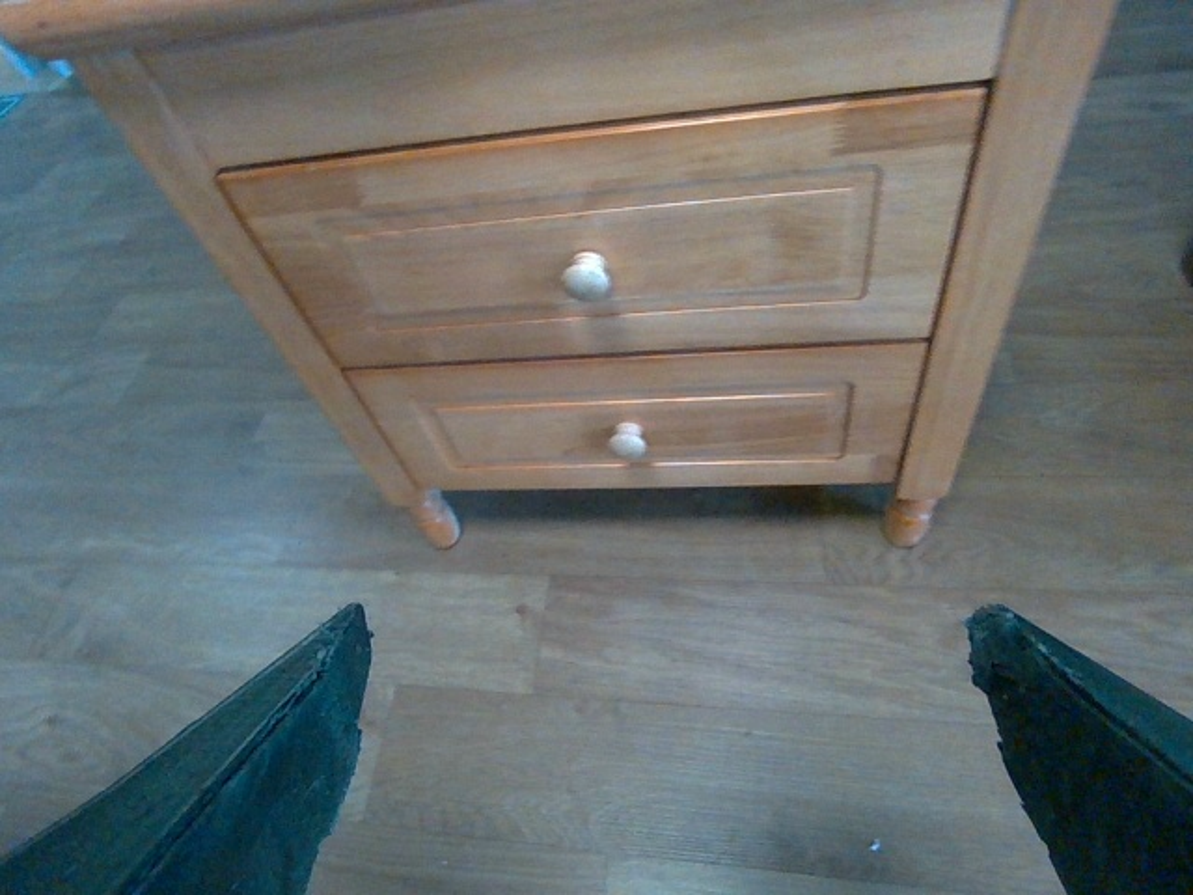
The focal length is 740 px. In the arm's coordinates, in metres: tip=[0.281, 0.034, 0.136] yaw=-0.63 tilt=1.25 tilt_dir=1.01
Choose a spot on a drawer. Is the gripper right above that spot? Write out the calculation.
Drawer: pixel (789, 414)
Where the gripper would land: below the picture
Gap right in the picture ≈ 0.064 m
Gap up in the picture ≈ 0.293 m
Picture right, in the arm's axes = (cos(yaw), sin(yaw)) = (cos(-0.63), sin(-0.63)) = (0.808, -0.589)
Picture up, in the arm's axes = (-sin(yaw), cos(yaw)) = (0.589, 0.808)
Move = gap right × picture right + gap up × picture up = 0.064 × (0.808, -0.589) + 0.293 × (0.589, 0.808) = (0.224, 0.199) m
Goal = tip + move = (0.281, 0.034) + (0.224, 0.199) = (0.505, 0.233) m
Distance to move = √(0.224² + 0.199²) = 0.300 m
Lined up (within 0.02 m)? 0.300 ≥ 0.02, so no
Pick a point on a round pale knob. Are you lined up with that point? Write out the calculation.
Round pale knob: pixel (586, 280)
Where the gripper would land: below the picture
Gap right in the picture ≈ -0.043 m
Gap up in the picture ≈ 0.277 m
Picture right, in the arm's axes = (cos(yaw), sin(yaw)) = (cos(-0.63), sin(-0.63)) = (0.808, -0.589)
Picture up, in the arm's axes = (-sin(yaw), cos(yaw)) = (0.589, 0.808)
Move = gap right × picture right + gap up × picture up = -0.043 × (0.808, -0.589) + 0.277 × (0.589, 0.808) = (0.128, 0.249) m
Goal = tip + move = (0.281, 0.034) + (0.128, 0.249) = (0.409, 0.283) m
Distance to move = √(0.128² + 0.249²) = 0.280 m
Lined up (within 0.02 m)? 0.280 ≥ 0.02, so no
